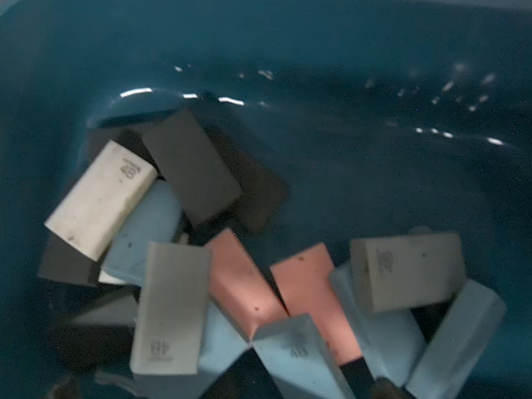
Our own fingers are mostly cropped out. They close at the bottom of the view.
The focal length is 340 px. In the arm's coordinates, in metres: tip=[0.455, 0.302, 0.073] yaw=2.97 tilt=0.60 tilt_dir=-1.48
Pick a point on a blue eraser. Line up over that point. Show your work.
Blue eraser: at (287, 342)
Where the gripper would land: (238, 350)
Gap right in the picture ≈ 0.019 m
Gap up in the picture ≈ 0.005 m
Picture right, in the arm's axes = (cos(yaw), sin(yaw)) = (cos(2.97), sin(2.97)) = (-0.985, 0.171)
Picture up, in the arm's axes = (-sin(yaw), cos(yaw)) = (-0.171, -0.985)
Move = gap right × picture right + gap up × picture up = 0.019 × (-0.985, 0.171) + 0.005 × (-0.171, -0.985) = (-0.020, -0.002) m
Goal = tip + move = (0.455, 0.302) + (-0.020, -0.002) = (0.435, 0.300) m
Length of the move = √((-0.020)² + (-0.002)²) = 0.02010 m
Already lined up (within 0.02 m)? 0.02010 ≥ 0.02, so no
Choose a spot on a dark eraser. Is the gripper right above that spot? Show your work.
Dark eraser: at (206, 188)
Where the gripper would land: (238, 350)
Gap right in the picture ≈ -0.013 m
Gap up in the picture ≈ 0.061 m
Picture right, in the arm's axes = (cos(yaw), sin(yaw)) = (cos(2.97), sin(2.97)) = (-0.985, 0.171)
Picture up, in the arm's axes = (-sin(yaw), cos(yaw)) = (-0.171, -0.985)
Move = gap right × picture right + gap up × picture up = -0.013 × (-0.985, 0.171) + 0.061 × (-0.171, -0.985) = (0.002, -0.062) m
Goal = tip + move = (0.455, 0.302) + (0.002, -0.062) = (0.457, 0.240) m
Length of the move = √(0.002² + (-0.062)²) = 0.062 m
Lined up (within 0.02 m)? 0.062 ≥ 0.02, so no
